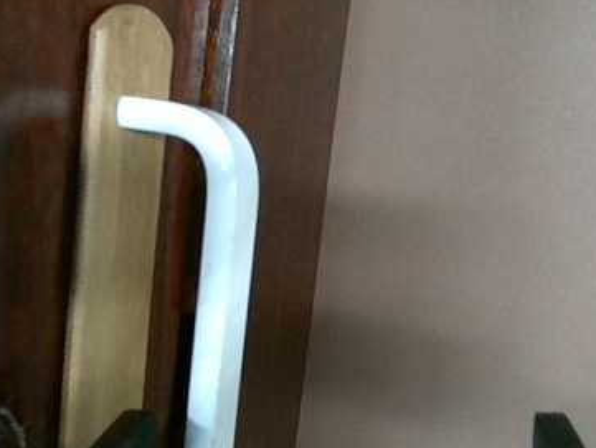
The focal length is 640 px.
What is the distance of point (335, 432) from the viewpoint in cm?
31.0

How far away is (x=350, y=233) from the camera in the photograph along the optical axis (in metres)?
0.30

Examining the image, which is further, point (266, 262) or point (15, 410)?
point (266, 262)

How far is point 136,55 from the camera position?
152 millimetres

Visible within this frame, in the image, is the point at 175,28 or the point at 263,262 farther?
the point at 263,262

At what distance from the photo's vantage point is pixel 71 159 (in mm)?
143

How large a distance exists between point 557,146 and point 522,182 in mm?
21

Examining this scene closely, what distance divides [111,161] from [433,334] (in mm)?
183

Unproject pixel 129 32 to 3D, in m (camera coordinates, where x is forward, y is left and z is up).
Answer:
(0.149, 0.038, 0.043)

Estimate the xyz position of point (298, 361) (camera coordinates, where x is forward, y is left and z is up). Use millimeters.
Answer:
(298, -1, -63)

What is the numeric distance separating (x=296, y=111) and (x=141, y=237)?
9.9cm

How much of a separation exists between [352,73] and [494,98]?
6.6cm

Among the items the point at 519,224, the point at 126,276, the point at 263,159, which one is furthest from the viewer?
the point at 519,224

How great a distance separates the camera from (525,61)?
260 millimetres

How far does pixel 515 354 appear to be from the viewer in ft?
0.90

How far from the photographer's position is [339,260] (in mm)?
301

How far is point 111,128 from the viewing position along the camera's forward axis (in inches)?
5.79

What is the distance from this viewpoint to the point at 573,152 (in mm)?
255

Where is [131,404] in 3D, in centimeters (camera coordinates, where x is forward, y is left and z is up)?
(17.2, 4.2, -4.6)

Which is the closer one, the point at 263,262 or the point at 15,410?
the point at 15,410

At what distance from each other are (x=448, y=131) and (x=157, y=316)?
0.511 feet

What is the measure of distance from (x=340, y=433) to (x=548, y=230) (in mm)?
138

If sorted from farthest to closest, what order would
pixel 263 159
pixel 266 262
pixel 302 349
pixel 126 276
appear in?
pixel 302 349 → pixel 266 262 → pixel 263 159 → pixel 126 276
